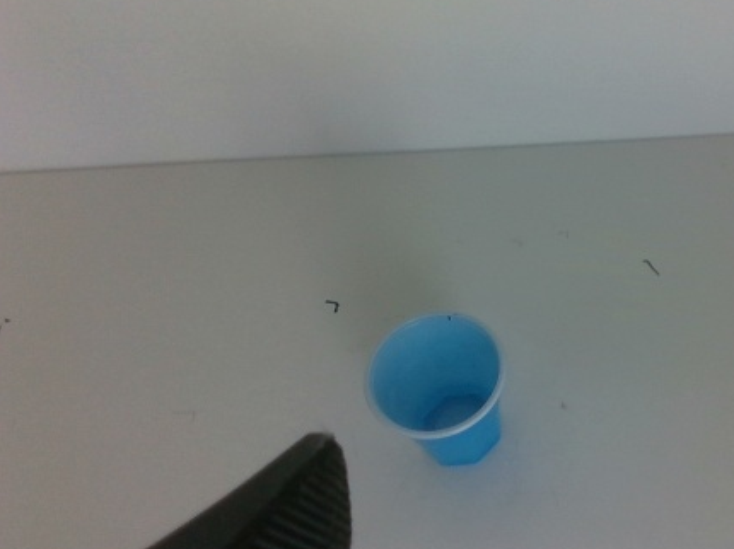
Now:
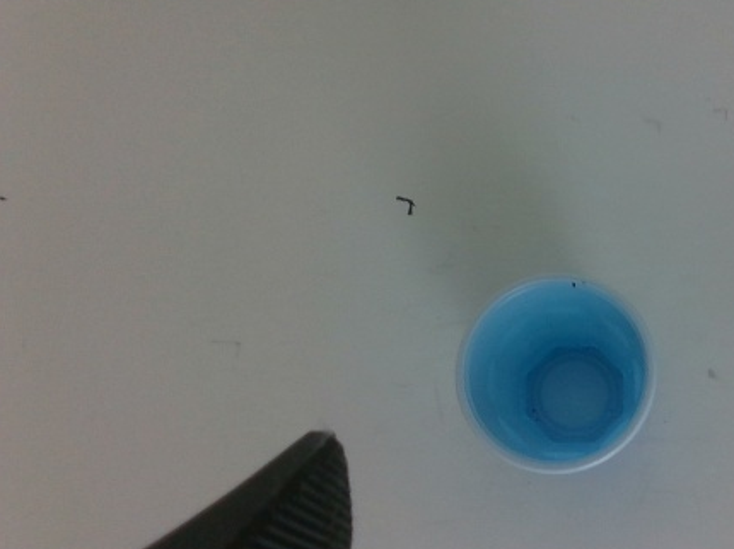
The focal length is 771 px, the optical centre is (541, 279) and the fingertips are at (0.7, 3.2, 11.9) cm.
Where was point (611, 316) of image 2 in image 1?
[479, 345]
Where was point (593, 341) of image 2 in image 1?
[472, 387]
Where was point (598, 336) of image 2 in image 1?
[475, 379]
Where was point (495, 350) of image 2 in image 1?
[395, 380]
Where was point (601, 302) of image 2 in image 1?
[471, 332]
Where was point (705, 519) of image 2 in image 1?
[568, 512]
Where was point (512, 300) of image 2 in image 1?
[407, 331]
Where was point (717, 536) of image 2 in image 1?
[578, 524]
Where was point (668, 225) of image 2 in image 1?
[528, 308]
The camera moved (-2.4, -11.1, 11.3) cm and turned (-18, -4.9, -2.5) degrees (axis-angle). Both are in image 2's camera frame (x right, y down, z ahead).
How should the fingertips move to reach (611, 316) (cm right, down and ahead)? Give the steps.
Match in image 1: (479, 345)
Lens distortion: small
Without the rotation = (479, 345) rotated by (18, 4.9, 2.5) degrees = (547, 98)
Disparity in y = 98 - 316 = -218 px
Pixels from centre = 98 - 279 = -181 px
Depth = (focal length * move down - pixels from centre * move ahead) / disparity = (771 * (-11.1) - (-181) * 11.3) / (-218) = (-8558.1 - (-2045.3)) / (-218) = -6512.8 / (-218) = 29.9 cm
Right of the camera = (x - centre x) * depth / focal length = (611 - 541) * 29.9 / 771 = 2.7 cm
Down from the camera = (y - centre y) * depth / focal length = (316 - 279) * 29.9 / 771 = 1.4 cm
Offset = (right, down, depth) - fingertips = (2.7, 1.4, 29.9) - (0.7, 3.2, 11.9) = (2.0, -1.8, 18.0) cm
Between the fingers? no
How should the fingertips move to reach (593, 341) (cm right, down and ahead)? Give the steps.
Match in image 1: (472, 387)
Lens distortion: small
Without the rotation = (472, 387) rotated by (18, 4.9, 2.5) degrees = (539, 141)
Disparity in y = 141 - 341 = -200 px
Pixels from centre = 141 - 279 = -138 px
Depth = (focal length * move down - pixels from centre * move ahead) / disparity = (771 * (-11.1) - (-138) * 11.3) / (-200) = (-8558.1 - (-1559.4)) / (-200) = -6998.7 / (-200) = 35.0 cm
Right of the camera = (x - centre x) * depth / focal length = (593 - 541) * 35.0 / 771 = 2.4 cm
Down from the camera = (y - centre y) * depth / focal length = (341 - 279) * 35.0 / 771 = 2.8 cm
Offset = (right, down, depth) - fingertips = (2.4, 2.8, 35.0) - (0.7, 3.2, 11.9) = (1.7, -0.4, 23.1) cm
Between the fingers? no
